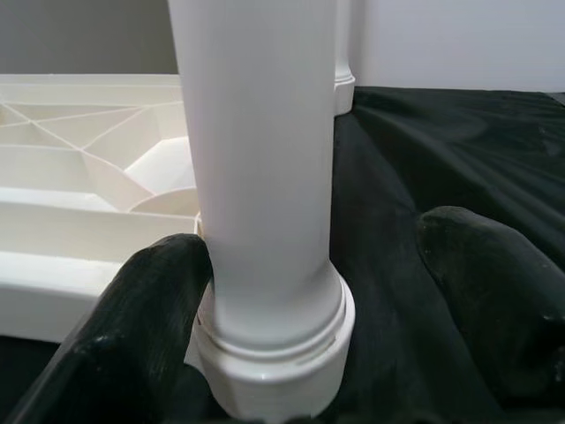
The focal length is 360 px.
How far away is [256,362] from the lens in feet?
0.330

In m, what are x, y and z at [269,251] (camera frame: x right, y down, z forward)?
(-0.003, 0.011, 0.089)

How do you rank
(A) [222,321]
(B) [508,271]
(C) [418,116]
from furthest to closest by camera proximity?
(C) [418,116], (A) [222,321], (B) [508,271]

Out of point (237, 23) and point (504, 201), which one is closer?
point (237, 23)

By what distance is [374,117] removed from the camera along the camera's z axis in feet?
1.413

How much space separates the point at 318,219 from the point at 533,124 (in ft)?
1.480

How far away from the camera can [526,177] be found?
0.290 metres

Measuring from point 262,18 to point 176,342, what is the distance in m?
0.065

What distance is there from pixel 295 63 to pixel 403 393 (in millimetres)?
110

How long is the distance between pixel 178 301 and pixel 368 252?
139 mm

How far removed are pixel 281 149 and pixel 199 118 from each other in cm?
2.0

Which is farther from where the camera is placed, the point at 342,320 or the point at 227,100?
the point at 342,320

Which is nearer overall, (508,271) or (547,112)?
(508,271)

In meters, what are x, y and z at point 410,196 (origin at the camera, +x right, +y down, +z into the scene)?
(0.093, -0.008, 0.258)

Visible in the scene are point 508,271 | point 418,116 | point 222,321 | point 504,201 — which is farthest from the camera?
point 418,116

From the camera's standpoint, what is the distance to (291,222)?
86 mm

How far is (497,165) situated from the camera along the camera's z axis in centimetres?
31.0

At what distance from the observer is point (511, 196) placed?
25.4 centimetres

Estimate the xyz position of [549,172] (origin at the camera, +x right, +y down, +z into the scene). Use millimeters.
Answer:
(228, -30, 304)

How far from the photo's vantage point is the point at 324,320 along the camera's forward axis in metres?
0.106

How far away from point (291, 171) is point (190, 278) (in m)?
0.034

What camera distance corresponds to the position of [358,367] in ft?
0.419

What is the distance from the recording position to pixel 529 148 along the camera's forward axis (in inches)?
14.23
